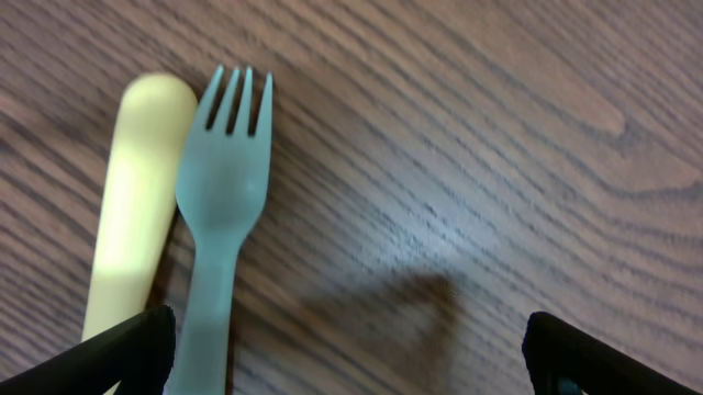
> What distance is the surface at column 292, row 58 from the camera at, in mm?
117 mm
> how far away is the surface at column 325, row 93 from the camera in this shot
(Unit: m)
0.118 m
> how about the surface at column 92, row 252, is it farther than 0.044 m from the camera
yes
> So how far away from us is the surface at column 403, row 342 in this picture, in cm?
11.9 cm
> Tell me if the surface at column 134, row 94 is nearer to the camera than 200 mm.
yes
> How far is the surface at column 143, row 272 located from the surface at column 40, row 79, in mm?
68 mm
